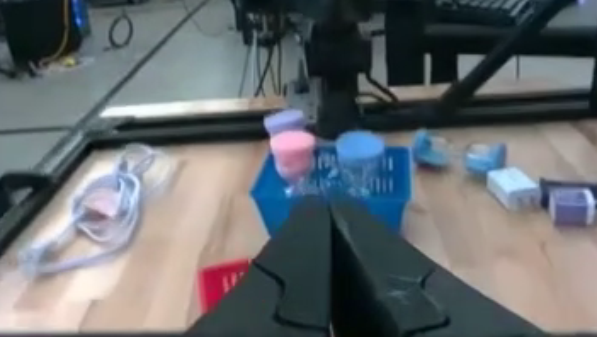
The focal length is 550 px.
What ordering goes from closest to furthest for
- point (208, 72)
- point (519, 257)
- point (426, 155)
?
point (519, 257)
point (426, 155)
point (208, 72)

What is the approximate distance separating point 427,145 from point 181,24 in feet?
14.81

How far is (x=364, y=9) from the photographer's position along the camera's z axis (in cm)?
51.2

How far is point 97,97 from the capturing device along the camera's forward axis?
11.245 ft

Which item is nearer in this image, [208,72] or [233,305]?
[233,305]

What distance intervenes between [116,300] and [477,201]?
37.4 cm

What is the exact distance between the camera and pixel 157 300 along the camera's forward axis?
49.5 centimetres

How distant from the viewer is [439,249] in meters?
0.53

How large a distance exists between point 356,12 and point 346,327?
1.491 ft

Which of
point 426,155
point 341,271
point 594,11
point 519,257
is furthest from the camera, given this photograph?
point 594,11

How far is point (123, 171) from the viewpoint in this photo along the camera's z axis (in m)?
0.66

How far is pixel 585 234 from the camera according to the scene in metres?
0.53

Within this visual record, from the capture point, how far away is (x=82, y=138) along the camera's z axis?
78.6cm

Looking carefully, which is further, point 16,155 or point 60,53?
point 60,53

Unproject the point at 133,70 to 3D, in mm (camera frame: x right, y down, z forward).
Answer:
(-1185, -701, 3866)

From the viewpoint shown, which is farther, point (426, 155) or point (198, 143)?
point (198, 143)

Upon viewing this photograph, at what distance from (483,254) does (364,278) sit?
1.544ft

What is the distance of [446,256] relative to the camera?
0.52 m

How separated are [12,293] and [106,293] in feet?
0.30

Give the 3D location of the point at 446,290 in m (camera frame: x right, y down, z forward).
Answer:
(0.018, 0.015, 0.071)

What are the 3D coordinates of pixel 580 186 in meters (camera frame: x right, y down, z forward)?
(0.286, 0.017, 0.570)

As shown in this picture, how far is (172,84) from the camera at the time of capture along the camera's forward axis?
11.590 feet
